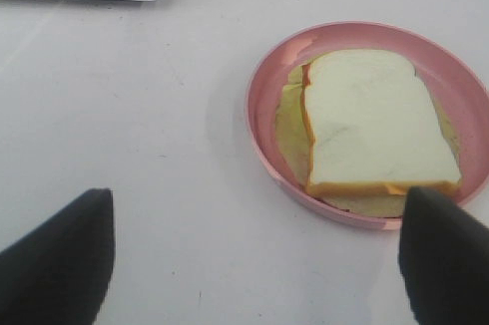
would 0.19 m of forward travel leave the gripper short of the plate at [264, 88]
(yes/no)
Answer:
yes
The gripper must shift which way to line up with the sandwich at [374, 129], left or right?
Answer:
Should be right.
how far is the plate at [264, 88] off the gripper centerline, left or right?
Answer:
From here, 0.011 m to the right.
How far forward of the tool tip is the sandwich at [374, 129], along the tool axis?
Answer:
0.240 m ahead.
